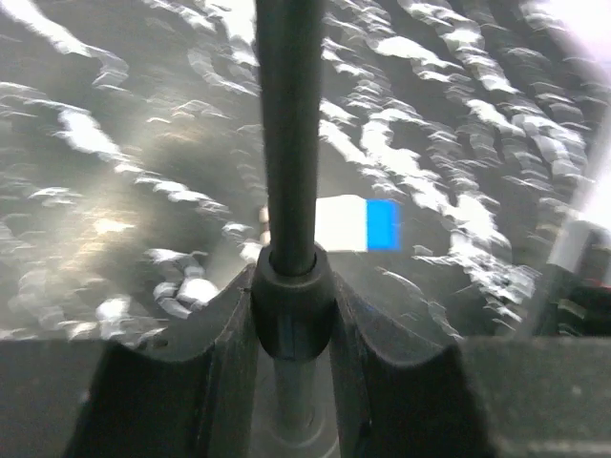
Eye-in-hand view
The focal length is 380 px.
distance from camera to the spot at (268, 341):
10.7 centimetres
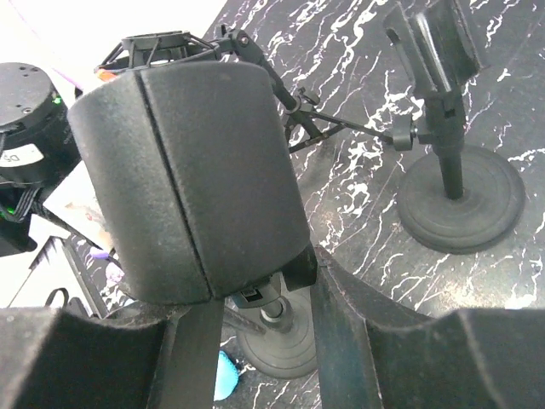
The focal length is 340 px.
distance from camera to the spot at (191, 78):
8.2 centimetres
